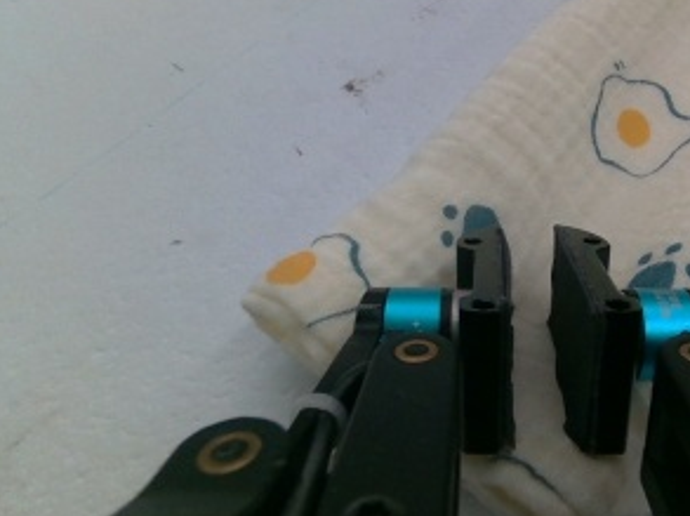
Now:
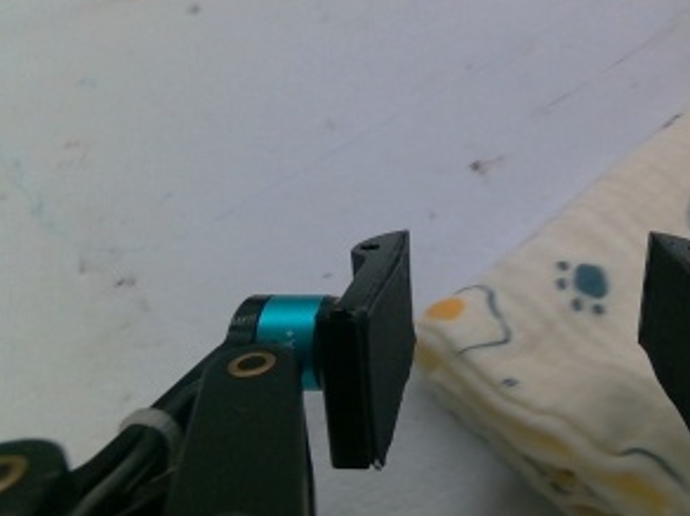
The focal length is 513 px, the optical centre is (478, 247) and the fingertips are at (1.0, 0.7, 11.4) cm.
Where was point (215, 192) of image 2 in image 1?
[42, 166]
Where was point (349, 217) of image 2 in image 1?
[202, 171]
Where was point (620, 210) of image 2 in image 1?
[515, 120]
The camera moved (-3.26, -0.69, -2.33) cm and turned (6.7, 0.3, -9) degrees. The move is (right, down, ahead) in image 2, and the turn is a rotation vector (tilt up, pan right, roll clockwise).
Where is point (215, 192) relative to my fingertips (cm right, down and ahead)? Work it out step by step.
Same point in image 1: (42, 166)
Lens distortion: small
With the camera's turn undone = (42, 166) rotated by (-6.7, -0.3, 9) degrees = (59, 160)
Disparity in x = 59 - 215 = -156 px
Pixels from centre = 59 - 478 = -419 px
Depth = (focal length · move right - pixels from centre · move ahead) / disparity = (513 · (-3.26) - (-419) · (-2.33)) / (-156) = (-1672.38 - 976.27) / (-156) = -2648.65 / (-156) = 17.0 cm
Right of the camera = (x - centre x) · depth / focal length = (215 - 478) · 17.0 / 513 = -8.7 cm
Down from the camera = (y - centre y) · depth / focal length = (192 - 247) · 17.0 / 513 = -1.8 cm
From the fingertips = (right, down, depth) - fingertips = (-8.7, -1.8, 17.0) - (1.0, 0.7, 11.4) = (-9.7, -2.5, 5.6) cm
Would closing now pinch that exact spot? no
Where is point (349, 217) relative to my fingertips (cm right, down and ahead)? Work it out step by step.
Same point in image 1: (202, 171)
Lens distortion: small
With the camera's turn undone = (202, 171) rotated by (-6.7, -0.3, 9) degrees = (213, 189)
Disparity in x = 213 - 349 = -136 px
Pixels from centre = 213 - 478 = -265 px
Depth = (focal length · move right - pixels from centre · move ahead) / disparity = (513 · (-3.26) - (-265) · (-2.33)) / (-136) = (-1672.38 - 617.45) / (-136) = -2289.83 / (-136) = 16.8 cm
Right of the camera = (x - centre x) · depth / focal length = (349 - 478) · 16.8 / 513 = -4.2 cm
Down from the camera = (y - centre y) · depth / focal length = (217 - 247) · 16.8 / 513 = -1.0 cm
From the fingertips = (right, down, depth) - fingertips = (-4.2, -1.0, 16.8) - (1.0, 0.7, 11.4) = (-5.2, -1.7, 5.4) cm
Would closing now pinch that exact spot? no
